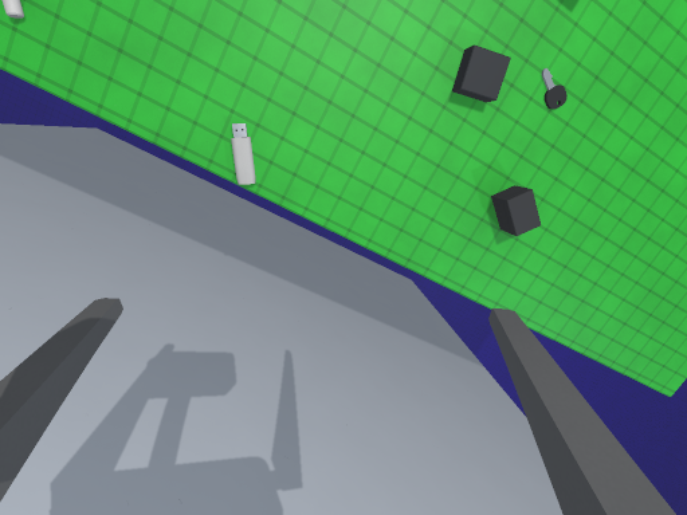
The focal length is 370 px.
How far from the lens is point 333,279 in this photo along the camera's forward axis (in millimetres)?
914

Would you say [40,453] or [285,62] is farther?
[285,62]

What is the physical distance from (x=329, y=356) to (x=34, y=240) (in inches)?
15.77

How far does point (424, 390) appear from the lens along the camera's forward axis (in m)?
0.60

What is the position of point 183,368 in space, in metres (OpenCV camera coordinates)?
(-0.162, 0.112, 0.377)

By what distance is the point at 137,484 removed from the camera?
0.25 meters

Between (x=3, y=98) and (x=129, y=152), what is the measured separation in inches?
15.82

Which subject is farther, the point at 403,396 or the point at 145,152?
the point at 145,152

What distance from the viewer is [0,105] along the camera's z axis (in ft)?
3.52

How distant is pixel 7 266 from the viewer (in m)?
0.39

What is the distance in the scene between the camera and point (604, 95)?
37.6 cm

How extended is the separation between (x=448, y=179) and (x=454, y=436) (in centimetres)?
36.0

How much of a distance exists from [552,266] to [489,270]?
76 millimetres

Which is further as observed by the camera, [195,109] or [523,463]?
[523,463]

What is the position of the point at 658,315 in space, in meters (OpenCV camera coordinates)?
(0.395, 0.073, 0.470)

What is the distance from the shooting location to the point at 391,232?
0.39 metres

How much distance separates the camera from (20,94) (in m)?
1.07
